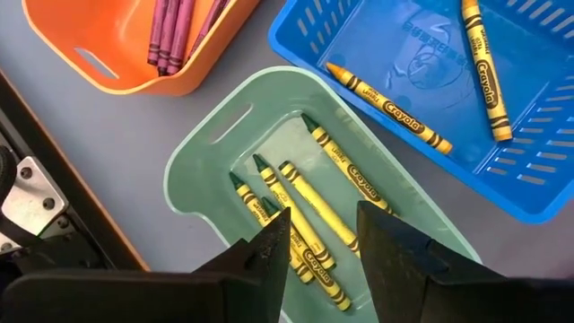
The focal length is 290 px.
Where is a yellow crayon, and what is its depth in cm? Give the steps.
Pixel: (343, 75)
Edges: (326, 64), (450, 151)
Apparent size = √((450 − 326)² + (151 − 64)²) = 151 px
Actual size ≈ 9.2 cm
Depth = focal length × actual size ÷ apparent size = 290 × 9.2 ÷ 151 = 17.7 cm
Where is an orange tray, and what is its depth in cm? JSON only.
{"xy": [94, 30], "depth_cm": 19.9}
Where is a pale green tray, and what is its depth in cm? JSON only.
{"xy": [254, 125], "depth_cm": 18.2}
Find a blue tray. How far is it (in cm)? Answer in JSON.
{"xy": [395, 39], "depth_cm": 18.2}
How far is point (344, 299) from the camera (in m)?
0.188
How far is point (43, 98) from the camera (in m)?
0.238
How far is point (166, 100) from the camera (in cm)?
21.7
